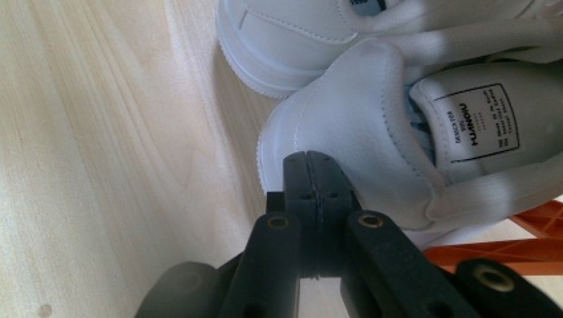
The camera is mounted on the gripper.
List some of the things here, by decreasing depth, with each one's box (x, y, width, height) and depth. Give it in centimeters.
1. orange plastic object: [425, 201, 138, 75], 14.3 cm
2. white shoe: [216, 0, 347, 98], 13.8 cm
3. white shoe: [258, 19, 305, 213], 11.3 cm

